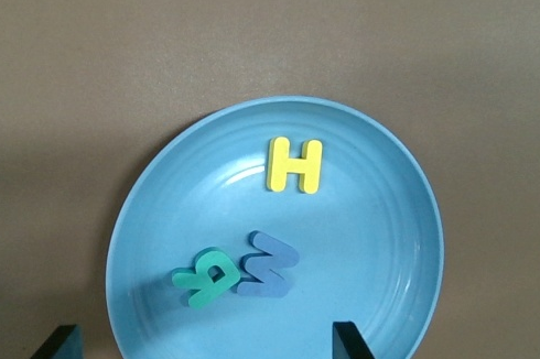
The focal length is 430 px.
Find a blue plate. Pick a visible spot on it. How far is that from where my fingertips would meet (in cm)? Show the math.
Where the fingertips would meet: at (208, 328), depth ≈ 16.4 cm
Blue plate: at (411, 194), depth ≈ 25.9 cm
Ahead = object depth − fingertip depth = 25.9 − 16.4 = 9.5 cm
Right of the fingertips ≈ 11.8 cm
Down from the fingertips ≈ -4.7 cm
Total distance = √(ahead² + right² + down²) = √(9.5² + 11.8² + (-4.7)²) = 15.9 cm
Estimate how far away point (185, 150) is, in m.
0.227
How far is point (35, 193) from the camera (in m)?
0.228
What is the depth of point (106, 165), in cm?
23.4
